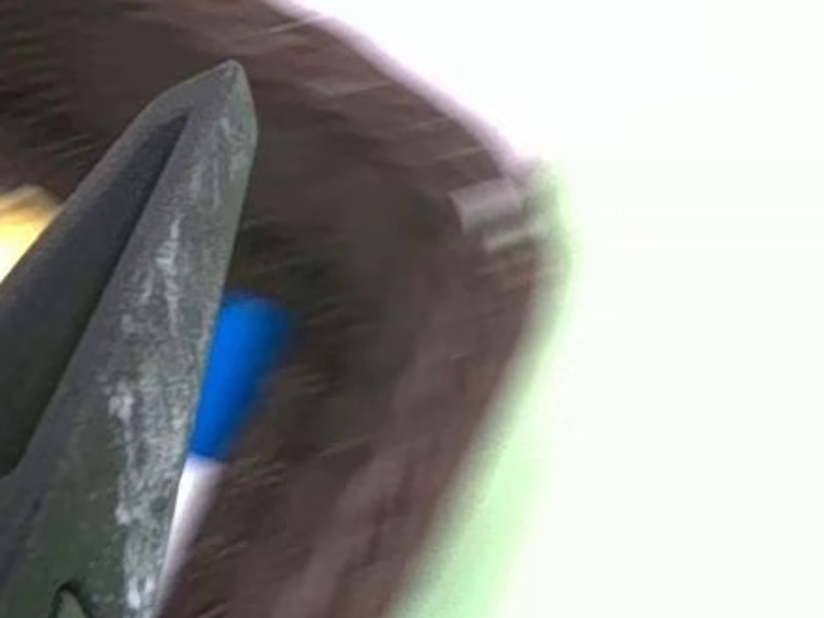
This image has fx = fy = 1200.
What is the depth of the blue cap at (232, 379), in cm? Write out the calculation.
Physical size ≈ 4.1 cm
Edges: (205, 464), (260, 298)
Size in pixels = √((260 − 205)² + (464 − 298)²) = 175 px
Distance = focal length × physical size / size in pixels = 1200 × 4.1 / 175 = 28.1 cm
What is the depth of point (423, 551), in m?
0.198
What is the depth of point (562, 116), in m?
0.325
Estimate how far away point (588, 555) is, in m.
0.290
